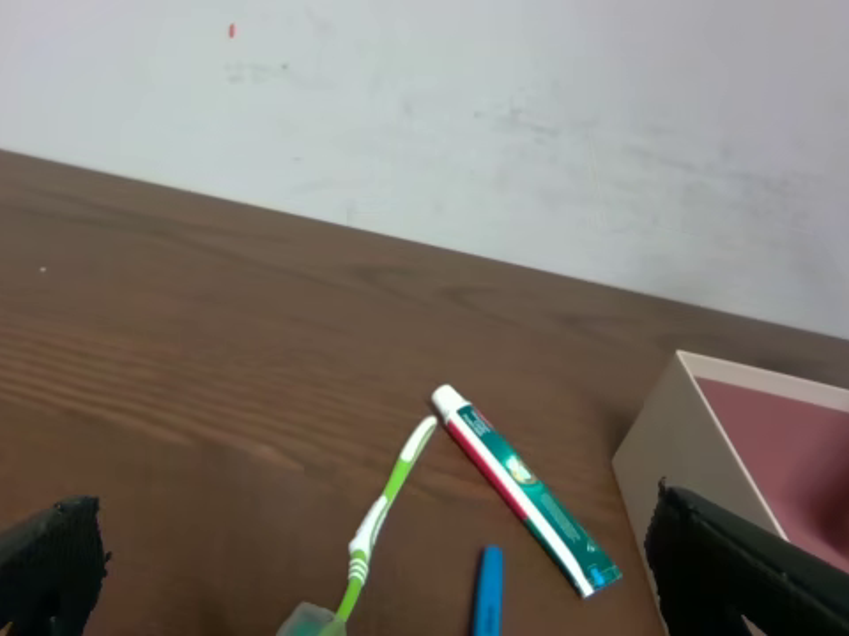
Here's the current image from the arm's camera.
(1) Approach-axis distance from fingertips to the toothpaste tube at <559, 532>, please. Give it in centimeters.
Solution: 15 cm
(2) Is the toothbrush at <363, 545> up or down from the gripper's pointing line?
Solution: down
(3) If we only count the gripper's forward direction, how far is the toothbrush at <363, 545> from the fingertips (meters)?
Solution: 0.13 m
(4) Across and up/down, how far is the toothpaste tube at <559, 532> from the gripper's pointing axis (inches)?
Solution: 4 in to the right, 6 in down
